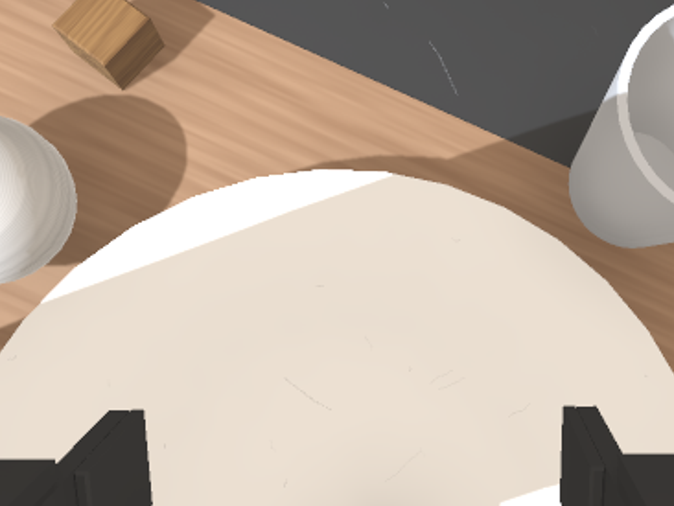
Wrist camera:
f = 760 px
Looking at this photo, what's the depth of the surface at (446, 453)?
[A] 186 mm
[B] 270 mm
B
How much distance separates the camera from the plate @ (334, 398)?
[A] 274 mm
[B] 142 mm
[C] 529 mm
A
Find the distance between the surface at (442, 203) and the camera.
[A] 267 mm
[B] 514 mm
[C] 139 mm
A
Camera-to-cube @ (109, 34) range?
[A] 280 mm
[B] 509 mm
A
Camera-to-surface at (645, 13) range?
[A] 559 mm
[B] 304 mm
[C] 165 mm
B
